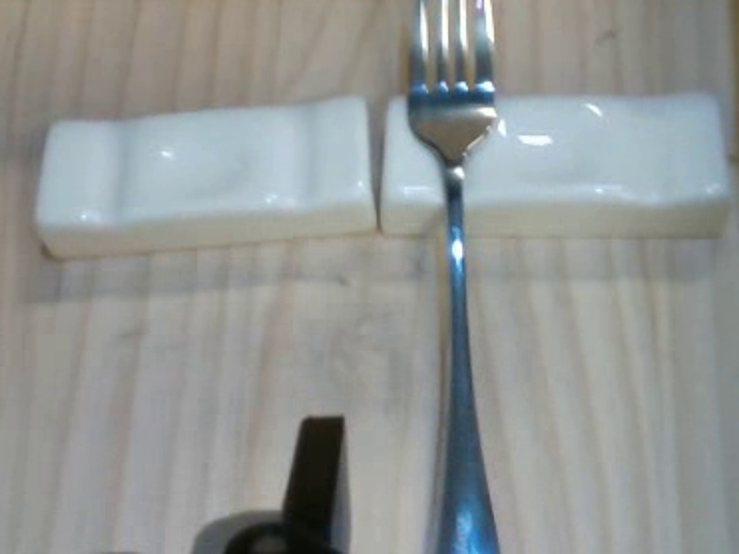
Input: How far off is the fork near column 455, row 301 from whoever took this picture? No need to be exact.
Output: Around 36 centimetres.
Input: What is the distance between the fork near column 455, row 301 and pixel column 674, row 228, measured point to point? No need to be exact.
Output: Around 7 centimetres.
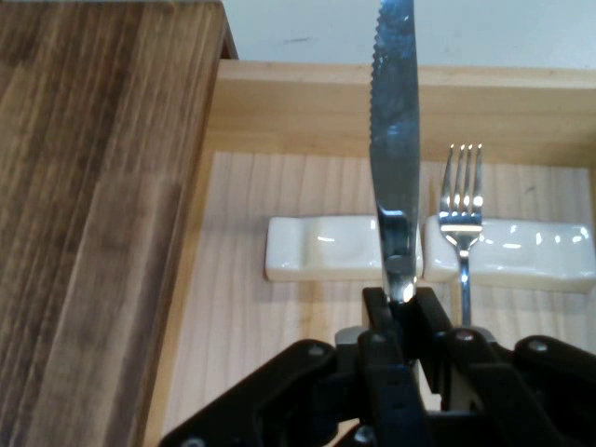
Input: How far off is pixel column 280, row 132 from whoever took this picture? No need to be exact.
Output: Around 41 centimetres.
Input: What is the distance between the knife near column 394, row 141 and pixel column 47, row 390, measured point to point? No need to be exact.
Output: Around 20 centimetres.
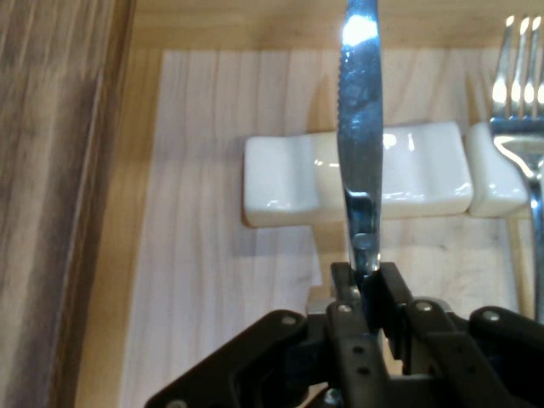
Input: How far off is pixel column 273, row 111 from whoever took this picture? No need to be exact.
Output: Around 28 centimetres.
Input: What is the distance between pixel column 409, row 42 and the serrated blade near column 359, row 127, measured point to point? No need to be exact.
Output: Around 13 centimetres.
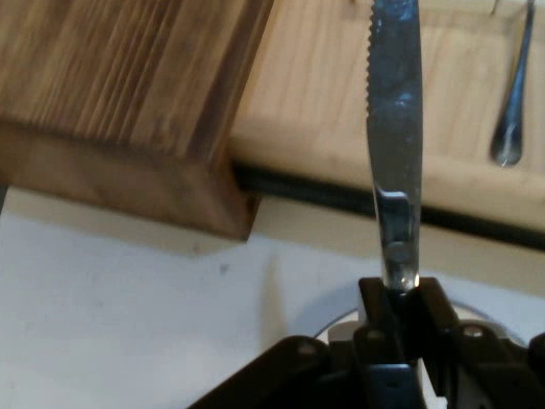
Input: How far off is the table knife near column 394, row 133 from whoever took this picture? No need to be exact.
Output: Around 16 centimetres.
Input: What is the distance between the table knife near column 394, row 133 and pixel column 85, row 195, measured point to point? No need to be exact.
Output: Around 36 centimetres.
